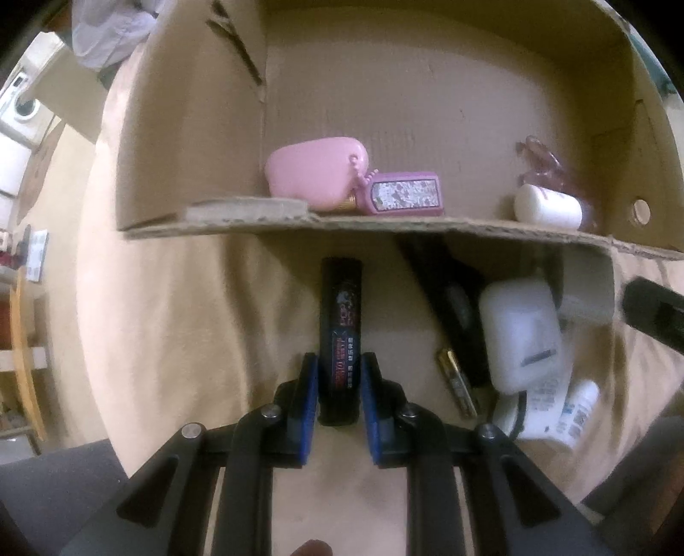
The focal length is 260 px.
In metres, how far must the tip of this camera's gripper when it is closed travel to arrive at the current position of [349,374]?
0.03

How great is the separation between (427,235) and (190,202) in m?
0.10

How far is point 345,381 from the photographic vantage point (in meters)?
0.10

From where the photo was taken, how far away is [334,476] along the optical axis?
0.11 metres

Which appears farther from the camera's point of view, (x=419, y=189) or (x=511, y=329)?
(x=419, y=189)

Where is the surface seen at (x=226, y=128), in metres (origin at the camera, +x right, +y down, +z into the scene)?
(-0.043, -0.063, 0.081)

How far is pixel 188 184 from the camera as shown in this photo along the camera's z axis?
0.06m

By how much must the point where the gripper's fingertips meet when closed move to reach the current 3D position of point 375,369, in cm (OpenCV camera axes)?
(1.5, -0.3, -2.8)

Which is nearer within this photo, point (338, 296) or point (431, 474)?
point (431, 474)

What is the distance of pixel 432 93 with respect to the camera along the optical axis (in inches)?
4.69

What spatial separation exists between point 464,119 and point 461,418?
171 millimetres

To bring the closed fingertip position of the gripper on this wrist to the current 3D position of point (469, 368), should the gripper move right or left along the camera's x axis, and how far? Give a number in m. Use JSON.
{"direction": "right", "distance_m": 0.065}

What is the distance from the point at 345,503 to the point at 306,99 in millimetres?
227

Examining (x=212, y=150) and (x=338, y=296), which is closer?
(x=212, y=150)

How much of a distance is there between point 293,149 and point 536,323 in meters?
0.14

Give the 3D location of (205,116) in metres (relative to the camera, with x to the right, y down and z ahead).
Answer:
(-0.043, -0.056, 0.063)

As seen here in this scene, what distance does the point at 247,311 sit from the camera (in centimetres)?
12.2

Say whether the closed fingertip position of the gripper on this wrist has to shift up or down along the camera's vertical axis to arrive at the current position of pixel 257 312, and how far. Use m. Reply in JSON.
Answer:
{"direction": "up", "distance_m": 0.024}

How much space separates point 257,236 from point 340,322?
60 mm

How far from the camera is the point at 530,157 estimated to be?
0.407 ft

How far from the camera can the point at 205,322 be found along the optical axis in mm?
122

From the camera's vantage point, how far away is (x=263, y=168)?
122 mm

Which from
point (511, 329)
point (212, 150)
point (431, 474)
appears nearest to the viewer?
point (431, 474)

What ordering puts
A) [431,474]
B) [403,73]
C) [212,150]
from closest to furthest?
[431,474] < [212,150] < [403,73]

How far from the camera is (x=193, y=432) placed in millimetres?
63

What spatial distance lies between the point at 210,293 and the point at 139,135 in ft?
0.32

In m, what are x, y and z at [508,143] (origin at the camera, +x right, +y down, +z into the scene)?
(0.109, -0.094, 0.123)
